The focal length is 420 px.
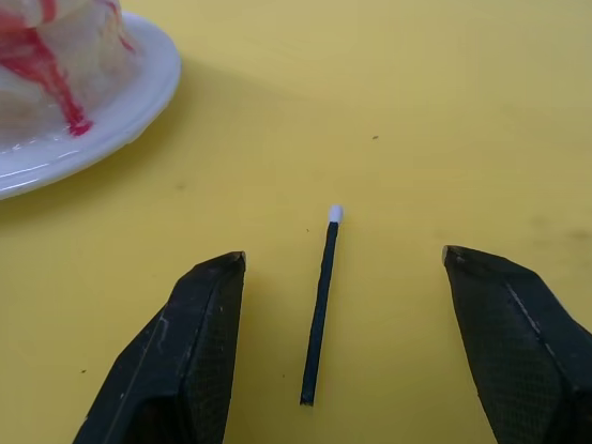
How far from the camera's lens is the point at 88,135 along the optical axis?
12.2 cm

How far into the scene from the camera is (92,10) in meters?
0.122

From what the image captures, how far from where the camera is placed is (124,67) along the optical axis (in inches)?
5.38

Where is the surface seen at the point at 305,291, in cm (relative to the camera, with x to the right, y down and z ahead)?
(0.2, 1.7, 10.2)

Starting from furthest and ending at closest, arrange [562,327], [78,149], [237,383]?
[78,149] > [237,383] > [562,327]

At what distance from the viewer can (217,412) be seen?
74 millimetres

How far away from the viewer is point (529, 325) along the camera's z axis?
0.066 meters

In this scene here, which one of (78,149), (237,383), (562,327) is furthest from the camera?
(78,149)

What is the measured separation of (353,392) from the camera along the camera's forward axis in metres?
0.084

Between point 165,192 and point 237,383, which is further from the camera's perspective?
point 165,192

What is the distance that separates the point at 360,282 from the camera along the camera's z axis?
0.337 feet

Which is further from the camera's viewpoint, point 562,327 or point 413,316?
point 413,316

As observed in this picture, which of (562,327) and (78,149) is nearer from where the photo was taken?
(562,327)

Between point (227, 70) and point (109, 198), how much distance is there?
3.15 inches

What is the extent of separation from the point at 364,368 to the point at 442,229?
4.7cm

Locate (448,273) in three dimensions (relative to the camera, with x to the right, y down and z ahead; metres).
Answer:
(0.037, 0.013, 0.102)

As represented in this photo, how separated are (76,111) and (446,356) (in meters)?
0.119

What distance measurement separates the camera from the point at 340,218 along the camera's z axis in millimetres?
117

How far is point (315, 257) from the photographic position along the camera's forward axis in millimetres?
108

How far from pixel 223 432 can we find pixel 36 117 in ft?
0.329

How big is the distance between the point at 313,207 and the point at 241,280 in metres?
0.033

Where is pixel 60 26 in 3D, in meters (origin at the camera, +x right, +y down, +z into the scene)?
(-0.064, -0.054, 0.115)

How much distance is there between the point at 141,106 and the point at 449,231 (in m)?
0.101
